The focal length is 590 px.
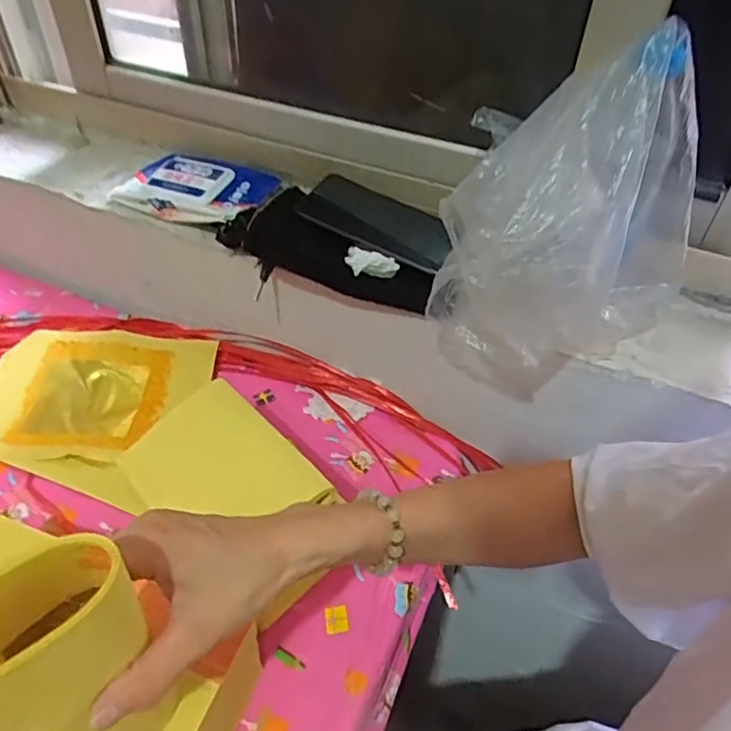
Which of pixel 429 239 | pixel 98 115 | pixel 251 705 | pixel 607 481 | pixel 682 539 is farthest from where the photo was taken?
pixel 98 115

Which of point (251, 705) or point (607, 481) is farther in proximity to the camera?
point (251, 705)

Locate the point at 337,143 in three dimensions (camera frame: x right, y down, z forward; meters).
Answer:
(-0.027, -0.218, 0.579)

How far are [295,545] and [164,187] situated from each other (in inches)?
17.44

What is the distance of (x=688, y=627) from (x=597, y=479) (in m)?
0.116

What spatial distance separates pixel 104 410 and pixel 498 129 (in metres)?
0.459

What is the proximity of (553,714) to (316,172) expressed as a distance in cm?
102.0

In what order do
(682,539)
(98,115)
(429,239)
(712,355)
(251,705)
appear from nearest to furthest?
(682,539)
(251,705)
(712,355)
(429,239)
(98,115)

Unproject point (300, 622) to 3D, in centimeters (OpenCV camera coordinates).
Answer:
(-5.0, 20.1, 46.0)

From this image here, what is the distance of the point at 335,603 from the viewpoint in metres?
0.472

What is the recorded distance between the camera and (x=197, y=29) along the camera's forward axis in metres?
0.628

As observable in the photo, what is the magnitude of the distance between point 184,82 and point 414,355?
0.387 m

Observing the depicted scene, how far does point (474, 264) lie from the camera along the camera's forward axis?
39.4 centimetres

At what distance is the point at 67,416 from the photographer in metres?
0.595

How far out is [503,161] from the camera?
0.374 meters

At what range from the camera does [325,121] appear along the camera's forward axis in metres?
0.573

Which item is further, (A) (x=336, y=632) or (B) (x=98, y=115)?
(B) (x=98, y=115)

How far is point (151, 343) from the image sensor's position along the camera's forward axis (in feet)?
2.118

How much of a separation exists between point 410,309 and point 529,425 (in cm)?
16.0

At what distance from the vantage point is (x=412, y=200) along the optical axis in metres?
0.582

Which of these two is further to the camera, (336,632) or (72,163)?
(72,163)

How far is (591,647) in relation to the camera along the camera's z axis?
75.7cm

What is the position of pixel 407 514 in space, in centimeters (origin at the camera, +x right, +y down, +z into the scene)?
(2.5, 9.0, 35.6)
